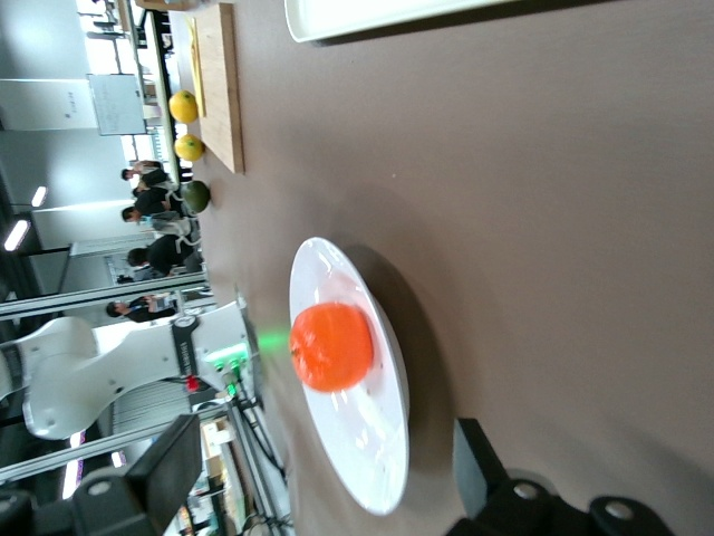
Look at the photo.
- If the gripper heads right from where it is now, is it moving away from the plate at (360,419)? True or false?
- false
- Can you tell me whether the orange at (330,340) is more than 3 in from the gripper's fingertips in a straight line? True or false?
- true
